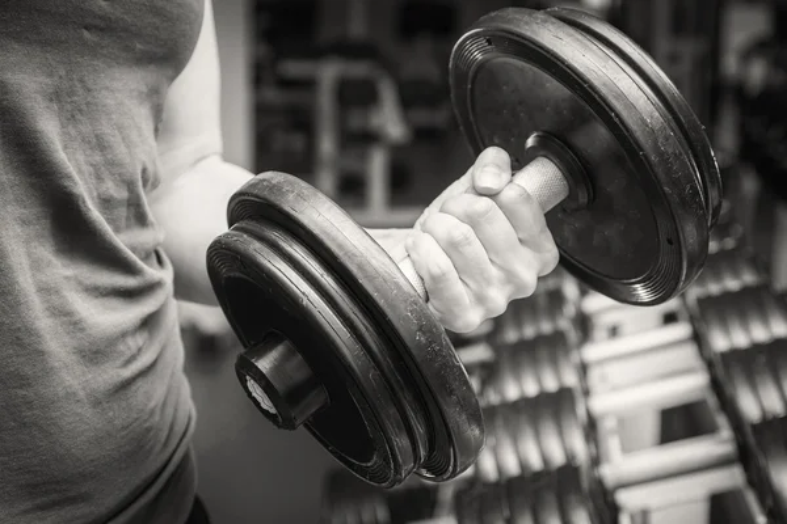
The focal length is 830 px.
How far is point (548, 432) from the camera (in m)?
1.341
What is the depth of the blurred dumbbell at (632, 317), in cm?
166.8
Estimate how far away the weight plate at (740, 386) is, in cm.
108.8
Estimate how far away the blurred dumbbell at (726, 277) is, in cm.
155.2
